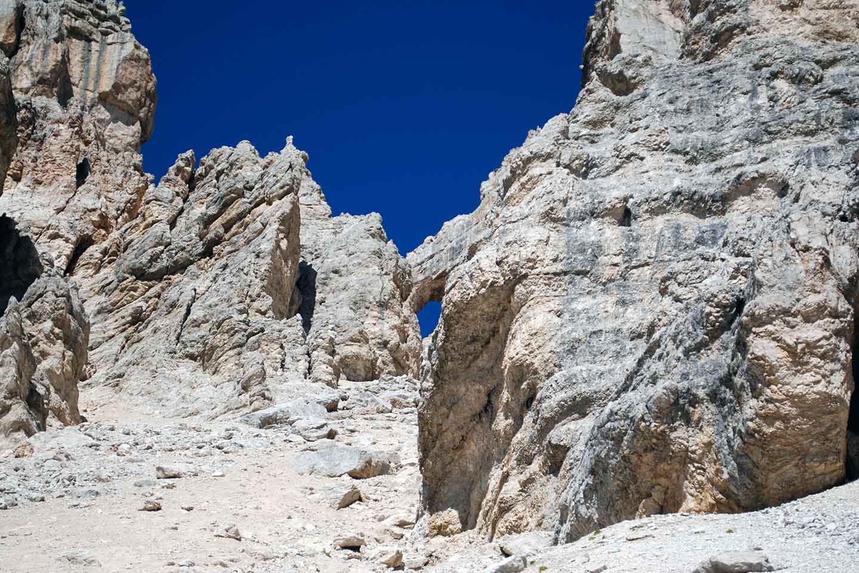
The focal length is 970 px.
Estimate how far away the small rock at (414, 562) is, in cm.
1342.2
